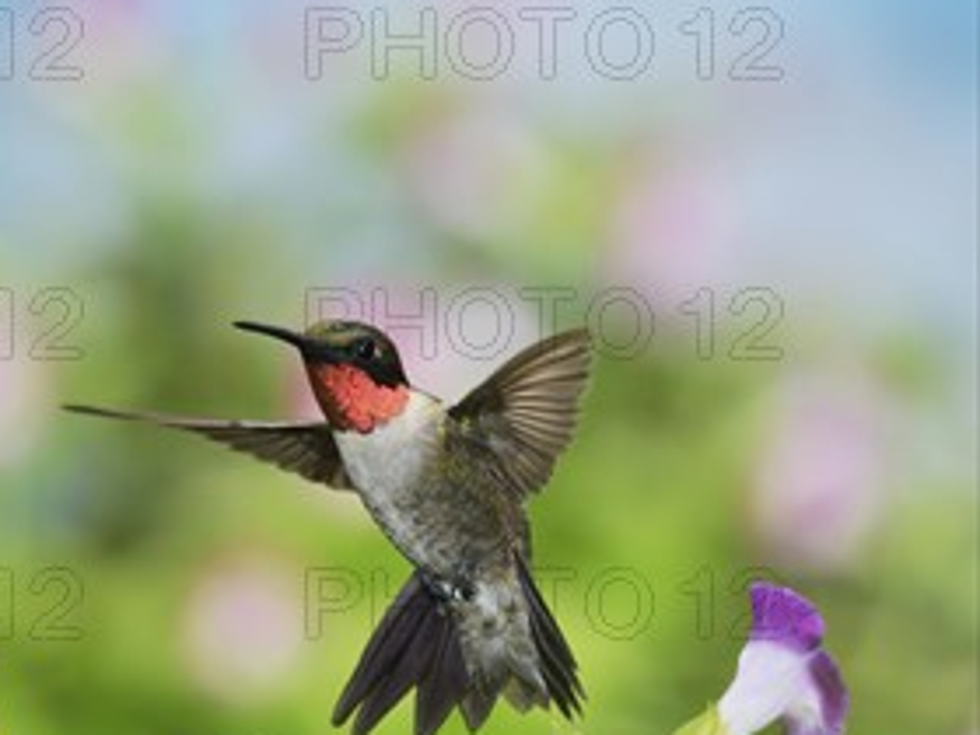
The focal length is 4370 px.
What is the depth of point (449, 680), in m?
0.82
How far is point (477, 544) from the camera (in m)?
0.81
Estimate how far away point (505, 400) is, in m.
0.81
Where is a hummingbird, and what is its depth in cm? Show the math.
Pixel: (432, 516)
Edges: (355, 323), (519, 708)
Apparent span = sqrt((519 - 355)**2 + (708 - 323)**2) = 418 px
Physical span ~ 7.8 cm
Depth = focal length * physical span / apparent span = 4370 * 7.8 / 418 = 81.5 cm
